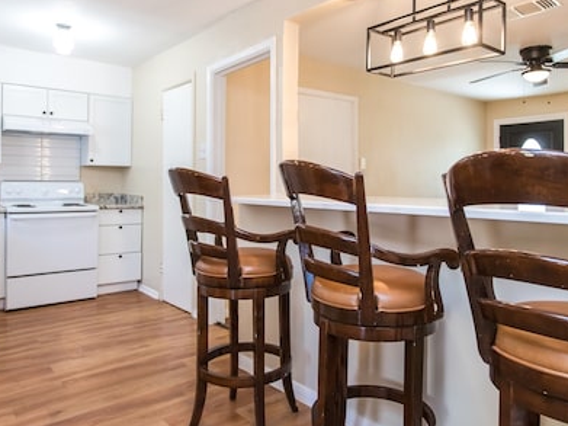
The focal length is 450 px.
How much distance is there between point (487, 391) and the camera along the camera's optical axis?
5.23ft

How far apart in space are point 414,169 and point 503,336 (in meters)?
4.55

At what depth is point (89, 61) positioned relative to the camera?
472cm

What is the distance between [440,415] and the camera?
5.76 ft

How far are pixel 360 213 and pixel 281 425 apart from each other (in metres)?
1.39

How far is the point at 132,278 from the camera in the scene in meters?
4.89

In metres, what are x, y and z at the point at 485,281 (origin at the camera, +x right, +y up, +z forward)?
(0.47, -0.16, 1.04)

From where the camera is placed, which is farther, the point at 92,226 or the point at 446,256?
the point at 92,226

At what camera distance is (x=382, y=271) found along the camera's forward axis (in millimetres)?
1642

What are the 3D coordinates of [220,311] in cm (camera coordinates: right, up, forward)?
(-51, -80, 383)

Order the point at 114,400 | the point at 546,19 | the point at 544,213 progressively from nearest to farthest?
1. the point at 544,213
2. the point at 114,400
3. the point at 546,19

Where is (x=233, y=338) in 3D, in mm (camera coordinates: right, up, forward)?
(-251, -626, 2368)

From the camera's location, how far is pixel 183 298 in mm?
4154

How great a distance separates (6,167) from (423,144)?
453cm

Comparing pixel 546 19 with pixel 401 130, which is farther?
pixel 401 130

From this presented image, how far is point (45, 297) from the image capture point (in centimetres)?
427

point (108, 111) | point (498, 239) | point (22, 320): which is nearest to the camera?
point (498, 239)

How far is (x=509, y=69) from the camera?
4586 mm

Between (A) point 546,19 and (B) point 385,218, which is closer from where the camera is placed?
(B) point 385,218

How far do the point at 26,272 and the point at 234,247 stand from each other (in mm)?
3082

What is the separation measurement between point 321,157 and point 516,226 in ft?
10.0

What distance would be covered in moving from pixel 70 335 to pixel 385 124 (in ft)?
11.9

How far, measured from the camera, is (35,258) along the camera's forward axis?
4.19 meters
